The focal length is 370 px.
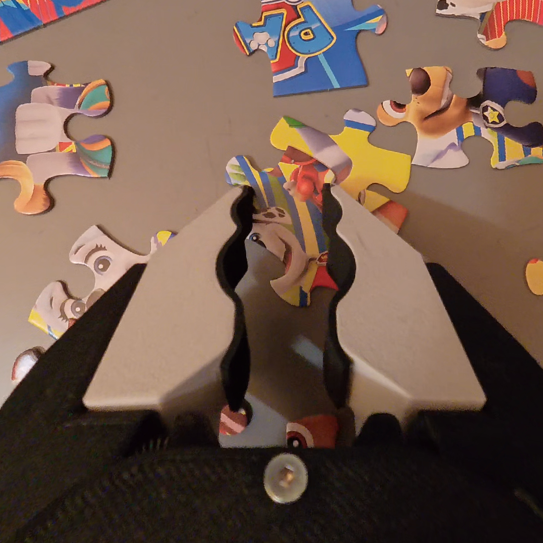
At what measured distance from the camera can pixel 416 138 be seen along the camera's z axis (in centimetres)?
15.1

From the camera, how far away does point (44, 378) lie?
0.072 metres

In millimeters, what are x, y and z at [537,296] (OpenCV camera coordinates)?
(110, 9, 148)

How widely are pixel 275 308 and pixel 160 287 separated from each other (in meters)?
0.069

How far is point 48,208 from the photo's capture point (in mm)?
154

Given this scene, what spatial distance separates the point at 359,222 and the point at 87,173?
115 millimetres

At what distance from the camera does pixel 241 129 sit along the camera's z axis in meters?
0.153

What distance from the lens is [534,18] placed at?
0.151 meters

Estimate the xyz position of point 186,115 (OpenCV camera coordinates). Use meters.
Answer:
(-0.036, -0.069, 0.154)

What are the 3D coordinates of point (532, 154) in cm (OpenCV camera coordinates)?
(11.5, -5.2, 15.0)

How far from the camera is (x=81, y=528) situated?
0.051 meters

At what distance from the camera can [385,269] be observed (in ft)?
0.301

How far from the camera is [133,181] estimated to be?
154 millimetres

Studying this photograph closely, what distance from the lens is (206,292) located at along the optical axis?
0.087 meters

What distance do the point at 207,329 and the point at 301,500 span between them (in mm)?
36
